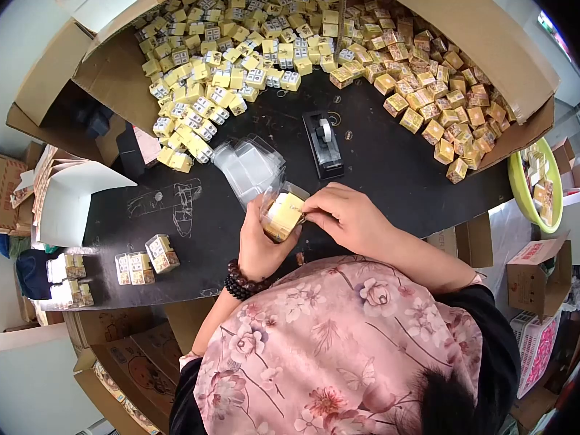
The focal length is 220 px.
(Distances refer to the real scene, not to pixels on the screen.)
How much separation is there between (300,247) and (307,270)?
9.1cm

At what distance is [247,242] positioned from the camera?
1.053 feet

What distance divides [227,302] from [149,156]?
49.0 cm

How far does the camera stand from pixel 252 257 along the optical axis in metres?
0.319

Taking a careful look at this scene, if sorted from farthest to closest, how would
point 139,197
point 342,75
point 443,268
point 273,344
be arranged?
point 139,197 → point 342,75 → point 443,268 → point 273,344

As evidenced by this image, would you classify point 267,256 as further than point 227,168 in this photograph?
No

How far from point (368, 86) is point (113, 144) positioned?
851mm

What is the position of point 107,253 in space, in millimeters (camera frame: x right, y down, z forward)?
(-584, 114, 531)

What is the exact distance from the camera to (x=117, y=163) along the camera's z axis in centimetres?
64.3

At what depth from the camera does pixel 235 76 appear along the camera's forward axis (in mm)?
476

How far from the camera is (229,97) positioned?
1.630 feet

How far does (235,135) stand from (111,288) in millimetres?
614

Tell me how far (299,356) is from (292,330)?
0.116 feet

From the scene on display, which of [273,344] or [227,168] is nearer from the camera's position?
[273,344]

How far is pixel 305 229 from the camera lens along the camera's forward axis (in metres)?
0.482

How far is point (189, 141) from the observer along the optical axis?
0.501 m

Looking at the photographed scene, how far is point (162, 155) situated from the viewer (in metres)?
0.512

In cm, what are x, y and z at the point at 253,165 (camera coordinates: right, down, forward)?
(-8.5, -12.4, 50.9)

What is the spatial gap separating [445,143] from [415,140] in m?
0.088

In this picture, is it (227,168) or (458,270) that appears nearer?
(458,270)

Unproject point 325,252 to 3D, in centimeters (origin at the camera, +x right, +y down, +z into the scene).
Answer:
(7.7, 7.7, 48.1)

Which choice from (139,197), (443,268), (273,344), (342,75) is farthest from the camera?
(139,197)

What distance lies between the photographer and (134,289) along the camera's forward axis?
505 mm
